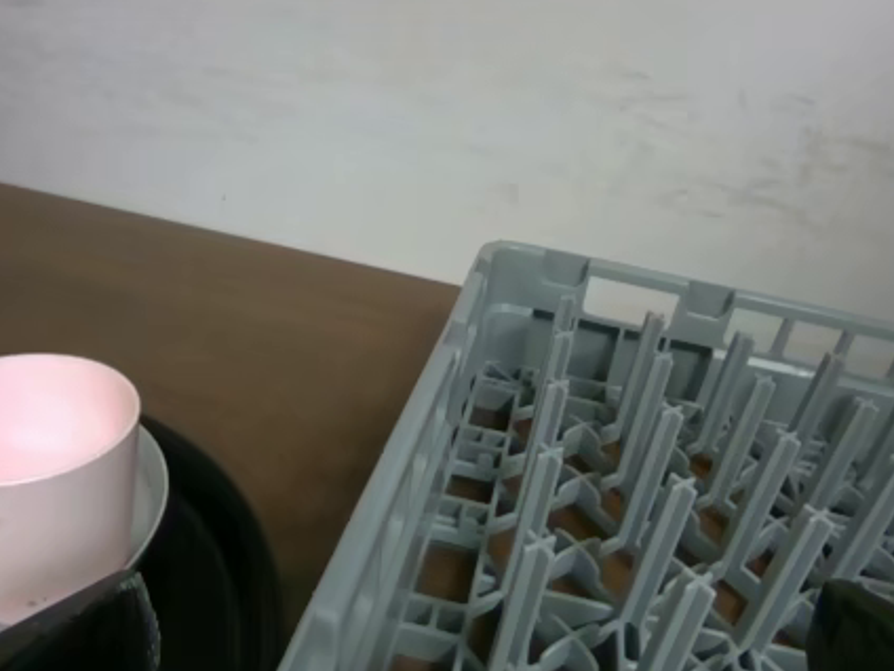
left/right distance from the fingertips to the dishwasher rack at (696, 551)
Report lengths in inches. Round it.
4 right
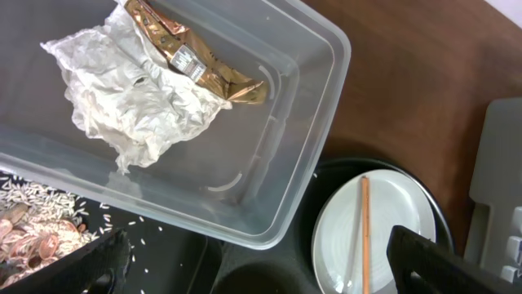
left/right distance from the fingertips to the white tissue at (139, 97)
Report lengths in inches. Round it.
4 left
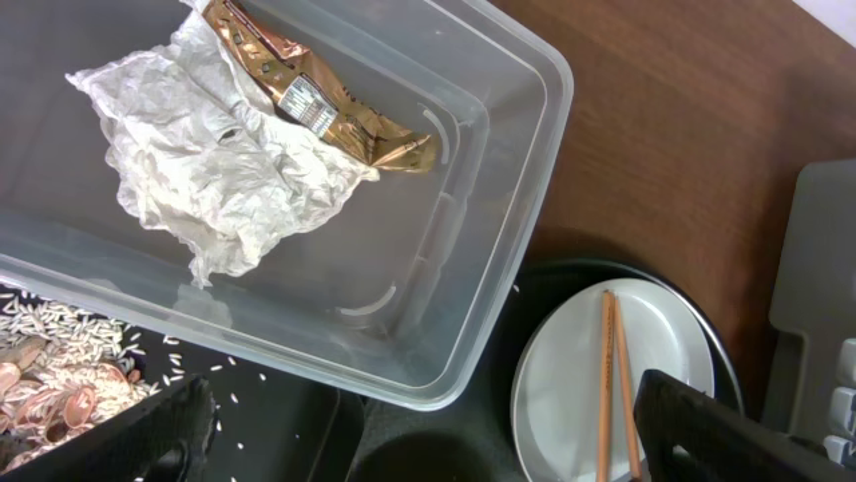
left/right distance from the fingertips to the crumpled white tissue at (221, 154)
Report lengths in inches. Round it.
4 left
